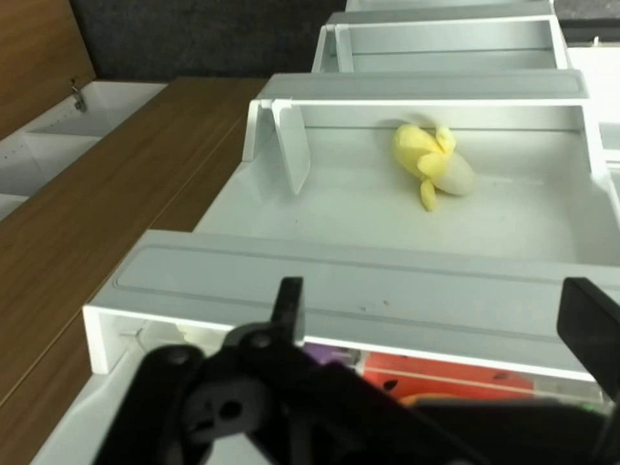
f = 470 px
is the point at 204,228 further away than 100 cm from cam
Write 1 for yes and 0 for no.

0

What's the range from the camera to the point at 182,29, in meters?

1.680 m

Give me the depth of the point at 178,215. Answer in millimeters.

1054 mm

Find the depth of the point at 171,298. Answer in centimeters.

35.6 cm

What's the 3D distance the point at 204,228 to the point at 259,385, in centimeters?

46.2 cm

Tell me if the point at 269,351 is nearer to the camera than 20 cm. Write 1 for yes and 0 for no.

1

